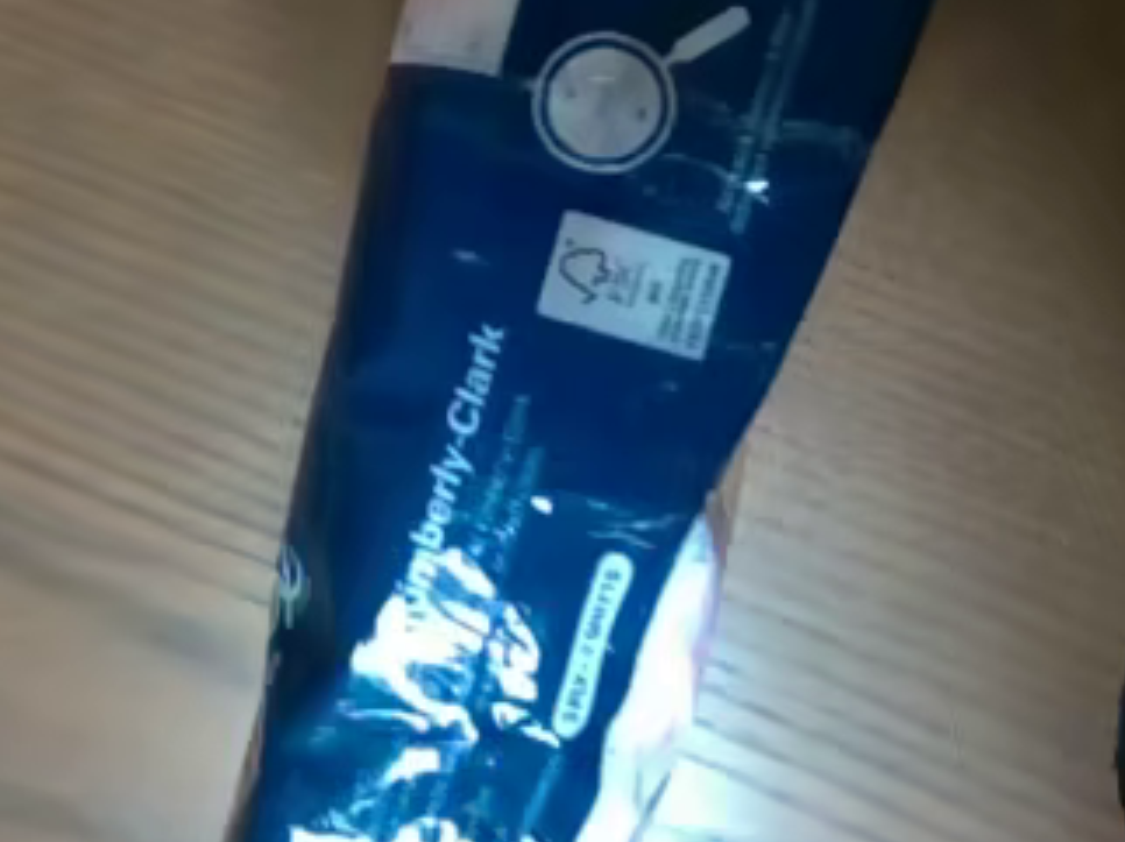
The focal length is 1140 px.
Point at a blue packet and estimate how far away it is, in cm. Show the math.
Pixel: (634, 281)
Edge pixels: (363, 194), (793, 330)
Size in pixels = √((793 - 363)² + (330 - 194)²) = 451 px
Actual size ≈ 5.9 cm
Depth = focal length × actual size / size in pixels = 1140 × 5.9 / 451 = 14.9 cm
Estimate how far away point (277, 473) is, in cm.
23.1
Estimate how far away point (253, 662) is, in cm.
23.7
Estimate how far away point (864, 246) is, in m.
0.208
